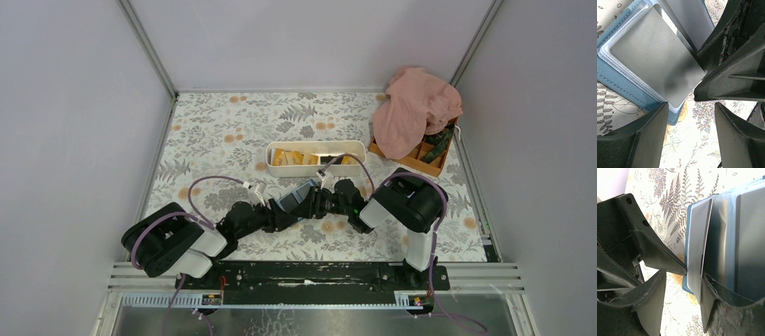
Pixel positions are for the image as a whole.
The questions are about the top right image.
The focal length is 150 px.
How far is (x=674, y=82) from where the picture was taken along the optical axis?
15.1 centimetres

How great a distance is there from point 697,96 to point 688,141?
78mm

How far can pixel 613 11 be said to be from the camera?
0.13 metres

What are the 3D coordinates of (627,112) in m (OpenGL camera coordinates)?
(-0.044, -0.024, -0.130)

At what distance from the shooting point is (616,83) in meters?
0.12

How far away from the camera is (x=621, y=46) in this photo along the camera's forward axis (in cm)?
11.7

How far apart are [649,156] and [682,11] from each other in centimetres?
15.1

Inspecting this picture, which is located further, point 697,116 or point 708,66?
point 697,116

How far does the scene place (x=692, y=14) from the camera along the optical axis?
0.18m

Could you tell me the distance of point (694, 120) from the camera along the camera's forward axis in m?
0.19

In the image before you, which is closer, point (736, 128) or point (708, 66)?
point (736, 128)

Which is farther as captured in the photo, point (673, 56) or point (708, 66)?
point (708, 66)

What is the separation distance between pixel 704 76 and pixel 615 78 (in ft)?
0.31

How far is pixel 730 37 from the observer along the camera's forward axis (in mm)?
162

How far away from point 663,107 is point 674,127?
0.151 ft

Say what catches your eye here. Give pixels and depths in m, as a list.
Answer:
- blue card holder (600, 68): 0.112 m

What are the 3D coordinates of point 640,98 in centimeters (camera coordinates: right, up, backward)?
(-3.5, -1.3, -13.3)

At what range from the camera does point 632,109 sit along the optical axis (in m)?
0.13
